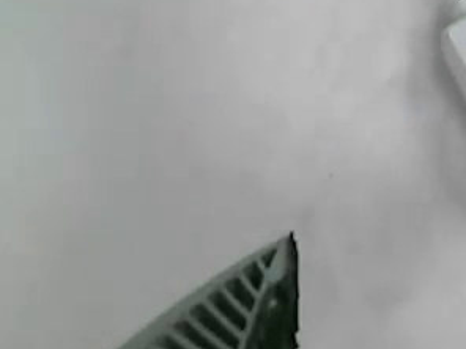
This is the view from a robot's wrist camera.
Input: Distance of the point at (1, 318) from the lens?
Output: About 0.214 metres.
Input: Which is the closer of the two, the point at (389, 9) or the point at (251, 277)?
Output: The point at (251, 277).
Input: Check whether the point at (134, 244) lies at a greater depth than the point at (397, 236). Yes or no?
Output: Yes.
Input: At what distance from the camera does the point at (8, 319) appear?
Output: About 0.212 metres.
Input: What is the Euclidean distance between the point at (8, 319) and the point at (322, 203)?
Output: About 0.094 metres.
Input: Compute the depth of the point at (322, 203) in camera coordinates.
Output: About 0.188 metres.
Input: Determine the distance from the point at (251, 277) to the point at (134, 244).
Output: About 0.093 metres.
